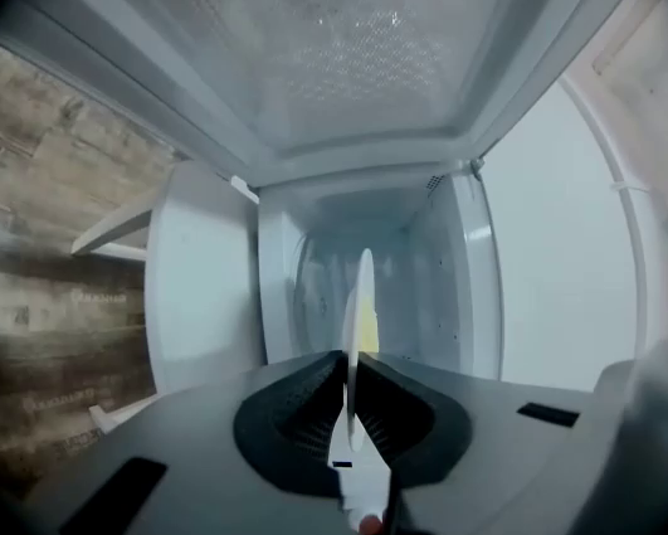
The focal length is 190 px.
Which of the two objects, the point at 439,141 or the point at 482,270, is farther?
the point at 482,270

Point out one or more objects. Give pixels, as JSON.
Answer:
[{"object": "plate", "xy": [362, 297]}]

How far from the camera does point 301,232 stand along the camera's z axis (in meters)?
0.229

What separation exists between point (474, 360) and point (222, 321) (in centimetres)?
24.4

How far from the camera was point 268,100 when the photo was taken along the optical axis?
0.248 feet

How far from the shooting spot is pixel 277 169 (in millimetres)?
145

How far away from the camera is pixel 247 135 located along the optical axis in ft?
0.327

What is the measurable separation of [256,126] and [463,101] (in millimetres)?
122

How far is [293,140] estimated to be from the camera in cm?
11.2

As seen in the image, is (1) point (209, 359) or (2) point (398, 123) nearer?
(2) point (398, 123)

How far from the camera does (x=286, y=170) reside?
0.149 meters

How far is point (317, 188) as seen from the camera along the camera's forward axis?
0.182m

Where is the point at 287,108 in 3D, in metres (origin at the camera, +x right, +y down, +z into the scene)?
(-0.026, -0.086, 0.084)

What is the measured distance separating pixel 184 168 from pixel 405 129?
0.518ft

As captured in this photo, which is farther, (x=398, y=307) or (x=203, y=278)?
(x=398, y=307)

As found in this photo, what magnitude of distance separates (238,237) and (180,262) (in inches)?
2.64

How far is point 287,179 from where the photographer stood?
0.163 metres

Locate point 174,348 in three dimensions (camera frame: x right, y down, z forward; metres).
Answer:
(-0.106, 0.054, 0.101)
